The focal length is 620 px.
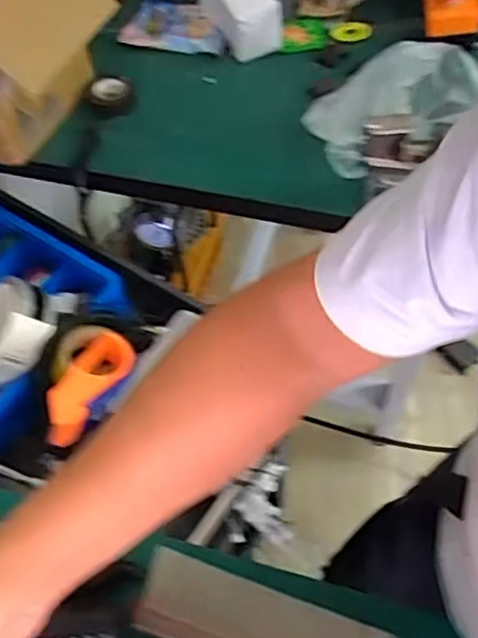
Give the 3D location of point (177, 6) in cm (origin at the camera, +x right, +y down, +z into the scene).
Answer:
(-10.8, -55.1, 111.5)

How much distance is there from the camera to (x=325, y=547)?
1386mm

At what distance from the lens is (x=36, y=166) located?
939 mm

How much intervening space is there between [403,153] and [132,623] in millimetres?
627

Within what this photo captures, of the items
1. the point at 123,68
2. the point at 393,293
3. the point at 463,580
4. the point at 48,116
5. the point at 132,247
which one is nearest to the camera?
the point at 393,293

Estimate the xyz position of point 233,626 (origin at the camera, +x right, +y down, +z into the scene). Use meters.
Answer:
(-0.005, 0.280, 0.560)

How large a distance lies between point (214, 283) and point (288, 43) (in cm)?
78.8

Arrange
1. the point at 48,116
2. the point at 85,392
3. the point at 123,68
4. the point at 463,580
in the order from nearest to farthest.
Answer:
the point at 463,580 → the point at 85,392 → the point at 48,116 → the point at 123,68

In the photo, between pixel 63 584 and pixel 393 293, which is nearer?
pixel 393 293

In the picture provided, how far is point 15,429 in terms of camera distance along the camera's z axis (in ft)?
2.680

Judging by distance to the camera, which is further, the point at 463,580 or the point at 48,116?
the point at 48,116

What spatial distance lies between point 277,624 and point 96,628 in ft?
0.525

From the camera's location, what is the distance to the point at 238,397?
364mm

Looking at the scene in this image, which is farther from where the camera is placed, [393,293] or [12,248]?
[12,248]

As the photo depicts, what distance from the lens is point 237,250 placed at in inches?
69.69

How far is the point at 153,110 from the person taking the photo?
0.981 metres

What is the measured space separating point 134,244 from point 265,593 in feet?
3.825

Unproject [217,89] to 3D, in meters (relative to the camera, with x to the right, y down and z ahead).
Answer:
(-0.034, -0.369, 1.011)

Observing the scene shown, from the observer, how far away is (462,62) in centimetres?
82.3

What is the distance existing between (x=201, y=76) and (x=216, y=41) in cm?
6.9

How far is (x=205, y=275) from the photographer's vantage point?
1.726 m

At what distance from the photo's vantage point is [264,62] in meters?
1.055

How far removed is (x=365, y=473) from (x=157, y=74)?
37.56 inches
